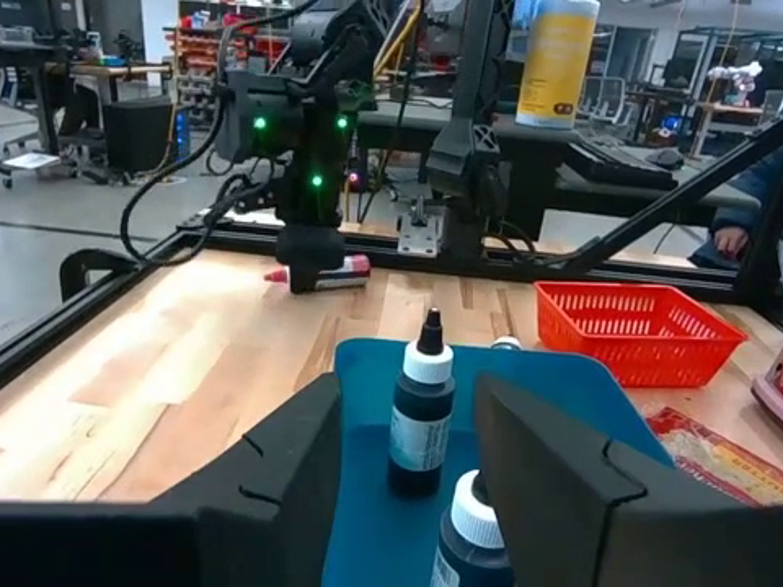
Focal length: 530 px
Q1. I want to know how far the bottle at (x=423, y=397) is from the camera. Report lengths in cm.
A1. 29.7 centimetres

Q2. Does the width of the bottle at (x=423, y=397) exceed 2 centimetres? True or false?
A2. True

